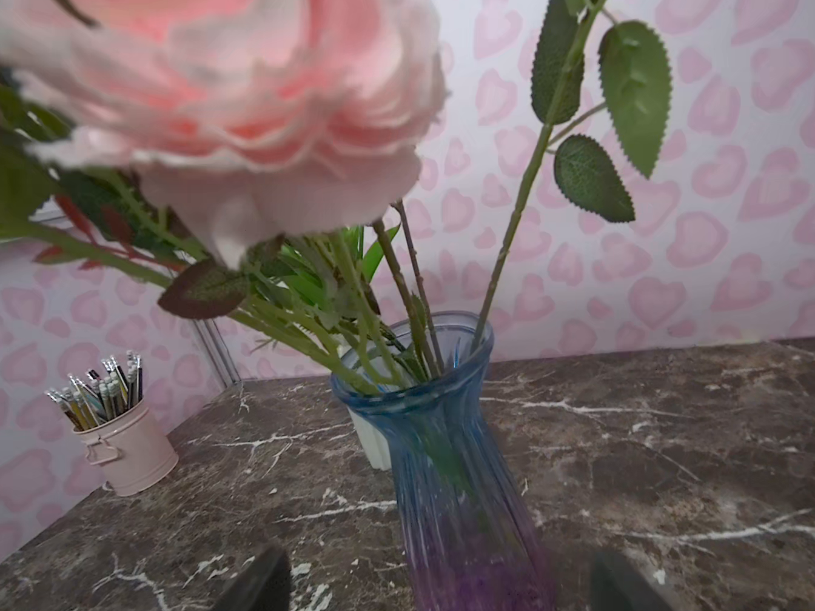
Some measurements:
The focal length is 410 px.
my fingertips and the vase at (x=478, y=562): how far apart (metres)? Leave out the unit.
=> 0.175
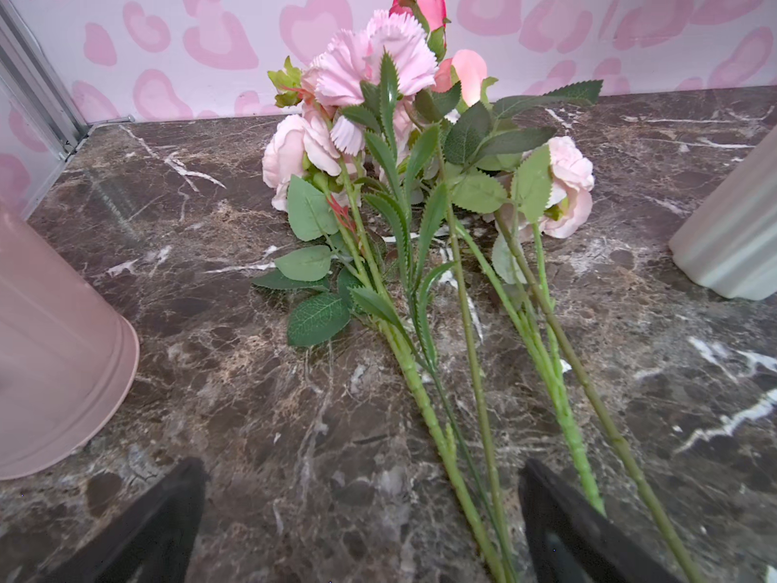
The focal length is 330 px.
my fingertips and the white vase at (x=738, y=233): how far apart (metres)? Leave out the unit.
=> 0.249
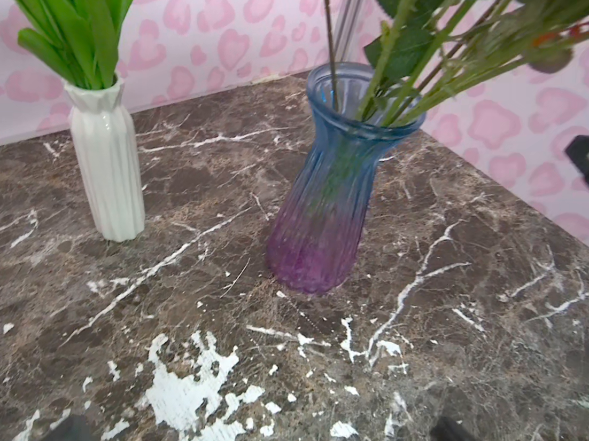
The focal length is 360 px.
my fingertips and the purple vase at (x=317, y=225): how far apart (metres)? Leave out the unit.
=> 0.275
